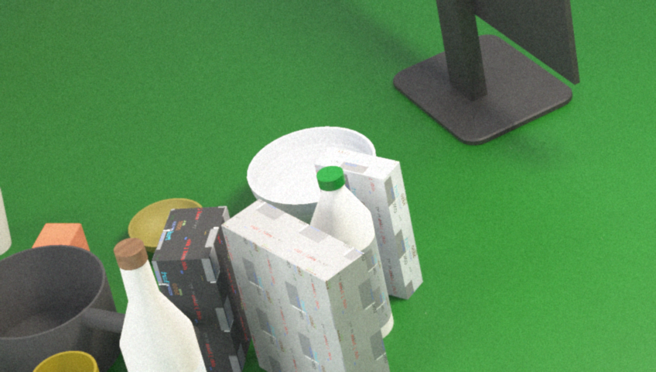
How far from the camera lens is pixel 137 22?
277.0 centimetres

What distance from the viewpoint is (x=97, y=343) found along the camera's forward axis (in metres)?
2.082

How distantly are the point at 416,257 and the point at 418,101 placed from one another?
0.374m

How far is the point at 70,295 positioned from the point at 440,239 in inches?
17.85

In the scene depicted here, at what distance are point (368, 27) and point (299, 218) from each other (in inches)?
19.99

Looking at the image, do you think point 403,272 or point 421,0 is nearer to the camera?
point 403,272

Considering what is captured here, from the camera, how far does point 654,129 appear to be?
2.298m

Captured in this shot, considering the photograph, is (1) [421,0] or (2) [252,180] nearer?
(2) [252,180]

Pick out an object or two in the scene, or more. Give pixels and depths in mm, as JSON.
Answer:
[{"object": "box", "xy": [303, 294], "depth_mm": 1888}]

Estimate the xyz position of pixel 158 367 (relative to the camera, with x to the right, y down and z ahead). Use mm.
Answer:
(-170, 181, 1819)

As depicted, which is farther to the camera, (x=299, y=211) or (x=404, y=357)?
(x=299, y=211)

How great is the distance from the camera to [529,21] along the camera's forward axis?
2211 mm

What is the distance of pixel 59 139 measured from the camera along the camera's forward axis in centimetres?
253.9

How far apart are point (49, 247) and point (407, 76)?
0.587 metres

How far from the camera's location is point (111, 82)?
2.638m

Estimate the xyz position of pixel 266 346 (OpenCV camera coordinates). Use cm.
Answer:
(-6.8, 17.8, 202.3)

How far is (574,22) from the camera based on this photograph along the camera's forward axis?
2537mm

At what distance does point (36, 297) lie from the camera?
7.231 feet
